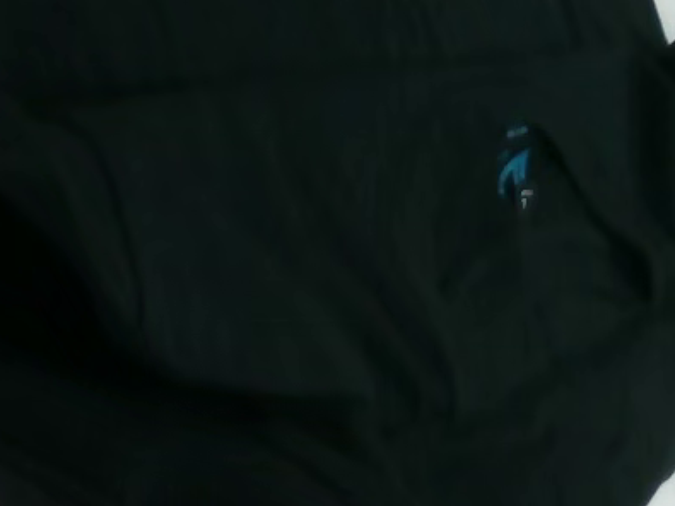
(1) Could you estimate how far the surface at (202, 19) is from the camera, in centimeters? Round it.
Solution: 29 cm
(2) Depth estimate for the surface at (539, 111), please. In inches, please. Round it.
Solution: 17 in
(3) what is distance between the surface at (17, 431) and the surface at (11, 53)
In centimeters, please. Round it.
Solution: 8 cm
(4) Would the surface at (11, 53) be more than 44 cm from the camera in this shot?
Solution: no
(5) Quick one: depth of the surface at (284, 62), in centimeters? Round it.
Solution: 31 cm
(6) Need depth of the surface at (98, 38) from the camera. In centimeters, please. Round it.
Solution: 26 cm
